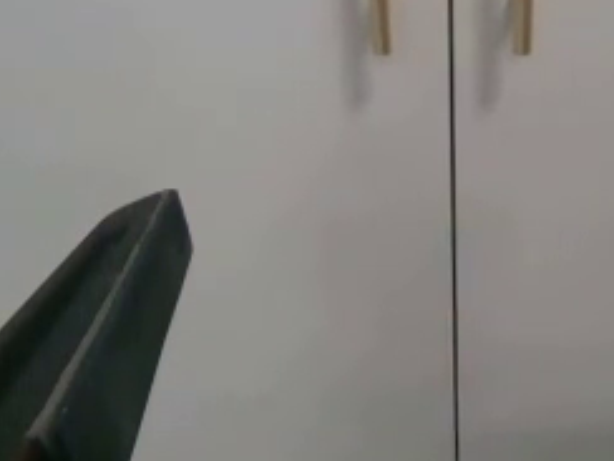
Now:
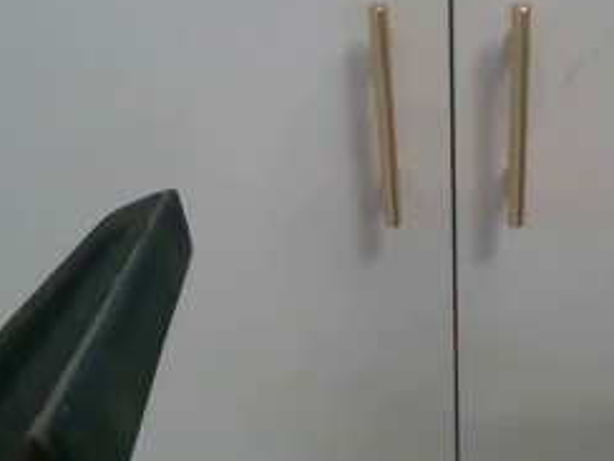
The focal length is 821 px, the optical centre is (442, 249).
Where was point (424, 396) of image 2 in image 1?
[418, 280]
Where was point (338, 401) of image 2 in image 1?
[323, 286]
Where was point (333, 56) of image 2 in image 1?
out of view
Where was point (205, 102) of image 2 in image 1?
out of view
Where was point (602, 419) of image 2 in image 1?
out of view
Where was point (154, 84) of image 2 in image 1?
out of view
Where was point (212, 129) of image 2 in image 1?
out of view
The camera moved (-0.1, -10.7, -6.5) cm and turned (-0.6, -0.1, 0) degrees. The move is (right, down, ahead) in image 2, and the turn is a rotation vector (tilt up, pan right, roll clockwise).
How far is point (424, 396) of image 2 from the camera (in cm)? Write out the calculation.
Match in image 1: (418, 280)
Lens distortion: small
Without the rotation = (418, 280) rotated by (0.6, 0.1, 0) degrees = (419, 271)
Disparity in y = 271 - 396 = -125 px
Pixels from centre = 271 - 249 = 22 px
Depth = (focal length * move down - pixels from centre * move ahead) / disparity = (821 * (-10.7) - 22 * (-6.5)) / (-125) = (-8784.7 - (-143)) / (-125) = -8641.7 / (-125) = 69.1 cm
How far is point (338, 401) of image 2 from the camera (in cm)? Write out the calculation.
Match in image 1: (323, 286)
Lens distortion: small
Without the rotation = (323, 286) rotated by (0.6, 0.1, 0) degrees = (325, 277)
Disparity in y = 277 - 401 = -124 px
Pixels from centre = 277 - 249 = 28 px
Depth = (focal length * move down - pixels from centre * move ahead) / disparity = (821 * (-10.7) - 28 * (-6.5)) / (-124) = (-8784.7 - (-182)) / (-124) = -8602.7 / (-124) = 69.4 cm
